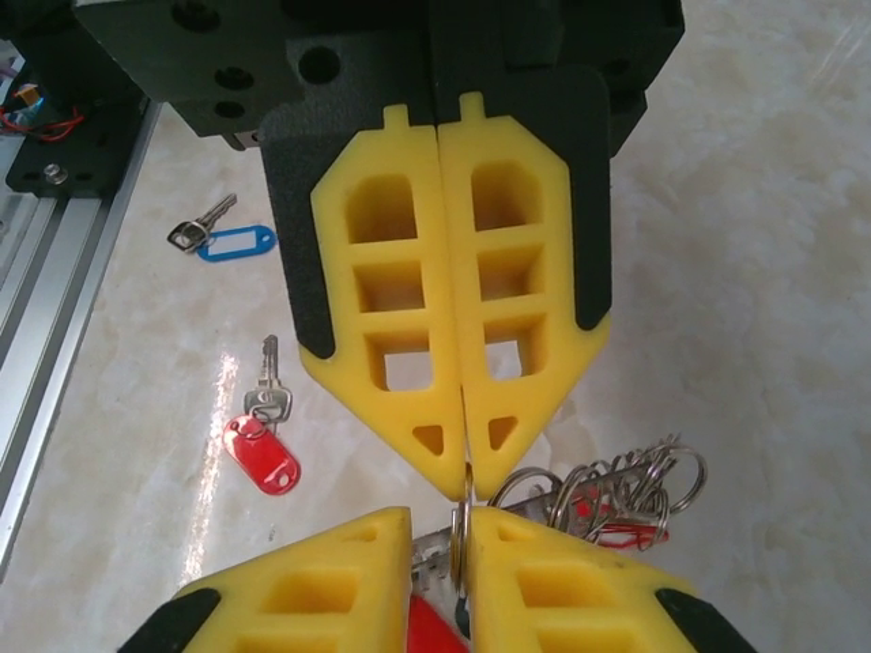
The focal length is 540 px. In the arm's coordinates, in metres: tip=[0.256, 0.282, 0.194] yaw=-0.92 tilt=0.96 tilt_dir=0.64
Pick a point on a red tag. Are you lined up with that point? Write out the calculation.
Red tag: at (255, 448)
Going straight down, the gripper lands at: (430, 592)
Error right in the picture ≈ -0.091 m
Error up in the picture ≈ 0.070 m
Picture right, in the arm's axes = (cos(yaw), sin(yaw)) = (cos(-0.92), sin(-0.92)) = (0.606, -0.796)
Picture up, in the arm's axes = (-sin(yaw), cos(yaw)) = (0.796, 0.606)
Move = error right × picture right + error up × picture up = -0.091 × (0.606, -0.796) + 0.070 × (0.796, 0.606) = (0.001, 0.115) m
Goal = tip + move = (0.256, 0.282) + (0.001, 0.115) = (0.257, 0.397) m
Distance to move = √(0.001² + 0.115²) = 0.115 m
Lined up (within 0.02 m)? 0.115 ≥ 0.02, so no
